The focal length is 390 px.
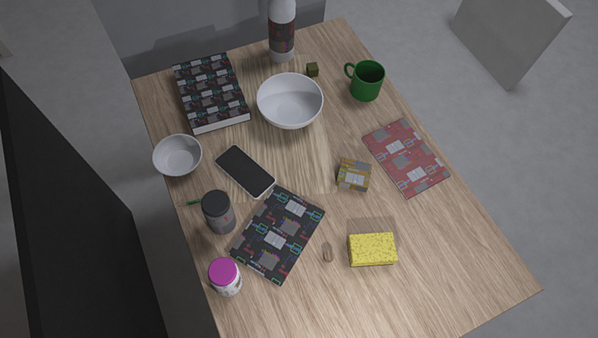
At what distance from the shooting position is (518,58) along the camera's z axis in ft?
6.698

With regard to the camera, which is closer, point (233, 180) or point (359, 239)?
point (359, 239)

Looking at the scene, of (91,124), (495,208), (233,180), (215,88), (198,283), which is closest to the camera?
(233,180)

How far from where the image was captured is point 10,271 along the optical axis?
1619 millimetres

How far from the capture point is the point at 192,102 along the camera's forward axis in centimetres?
105.7

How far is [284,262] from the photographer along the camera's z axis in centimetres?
88.5

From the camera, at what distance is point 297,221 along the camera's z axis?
93.3 cm

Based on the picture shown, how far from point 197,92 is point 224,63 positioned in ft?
0.414

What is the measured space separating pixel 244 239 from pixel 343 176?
0.288 m

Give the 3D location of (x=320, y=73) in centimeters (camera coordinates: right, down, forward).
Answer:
(6.5, -28.9, 117.3)

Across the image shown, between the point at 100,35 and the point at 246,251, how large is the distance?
1981mm

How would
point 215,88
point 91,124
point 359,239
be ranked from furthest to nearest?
point 91,124, point 215,88, point 359,239

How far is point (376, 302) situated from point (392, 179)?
315 millimetres

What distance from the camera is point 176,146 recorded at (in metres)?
1.019

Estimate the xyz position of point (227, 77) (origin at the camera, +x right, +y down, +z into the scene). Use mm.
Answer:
(-204, -260, 1103)

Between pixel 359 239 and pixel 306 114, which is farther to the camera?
pixel 306 114

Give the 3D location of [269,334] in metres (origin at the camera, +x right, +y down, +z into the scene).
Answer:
(-0.064, 0.352, 0.823)

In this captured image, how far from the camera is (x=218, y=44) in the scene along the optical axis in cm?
133.9

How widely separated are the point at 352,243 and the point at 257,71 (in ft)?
1.950

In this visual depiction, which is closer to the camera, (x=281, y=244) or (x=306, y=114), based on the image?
(x=281, y=244)

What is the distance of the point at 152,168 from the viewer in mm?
1874

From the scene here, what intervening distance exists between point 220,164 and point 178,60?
0.523 metres

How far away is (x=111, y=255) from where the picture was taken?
1219mm
